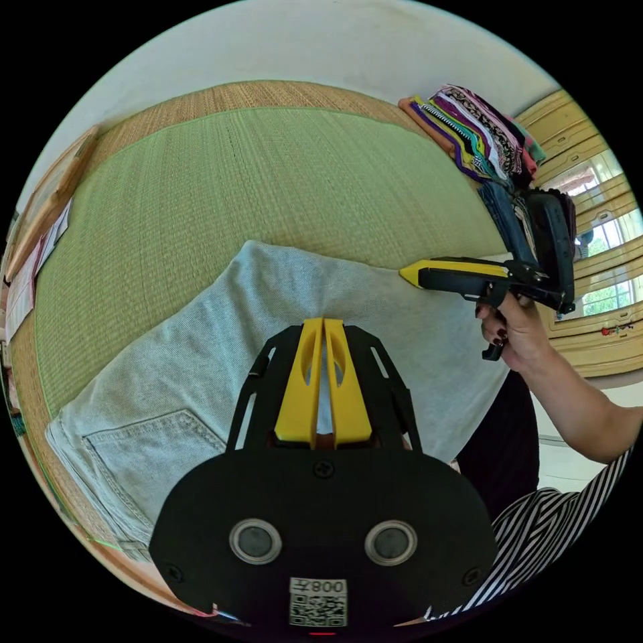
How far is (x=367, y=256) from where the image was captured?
0.870ft

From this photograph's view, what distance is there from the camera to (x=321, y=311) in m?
0.215

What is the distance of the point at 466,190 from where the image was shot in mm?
456

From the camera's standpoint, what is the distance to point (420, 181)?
357 mm

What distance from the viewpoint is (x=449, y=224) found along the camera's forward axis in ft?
1.185

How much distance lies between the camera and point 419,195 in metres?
0.342
